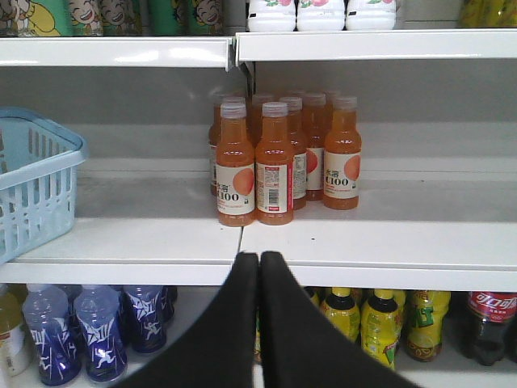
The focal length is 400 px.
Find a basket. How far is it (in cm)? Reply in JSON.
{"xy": [45, 175], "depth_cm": 57.6}
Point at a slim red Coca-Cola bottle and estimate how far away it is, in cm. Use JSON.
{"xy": [490, 310], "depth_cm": 70.8}
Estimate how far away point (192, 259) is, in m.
0.566
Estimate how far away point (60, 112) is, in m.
0.851
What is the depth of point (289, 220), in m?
0.665
